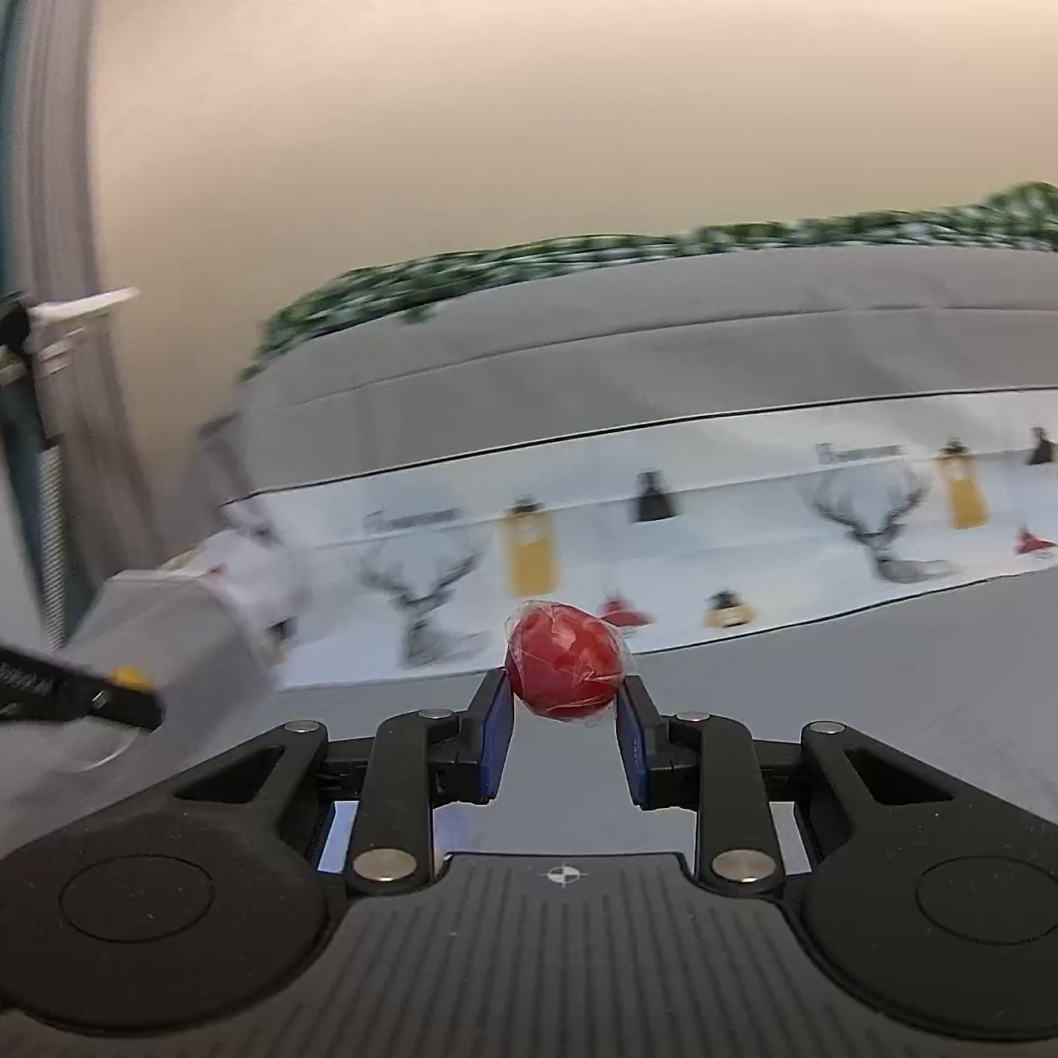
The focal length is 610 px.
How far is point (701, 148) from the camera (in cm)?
79.7
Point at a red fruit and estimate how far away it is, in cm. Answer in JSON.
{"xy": [564, 666], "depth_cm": 12.7}
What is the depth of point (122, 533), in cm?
95.3
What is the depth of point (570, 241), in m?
0.842
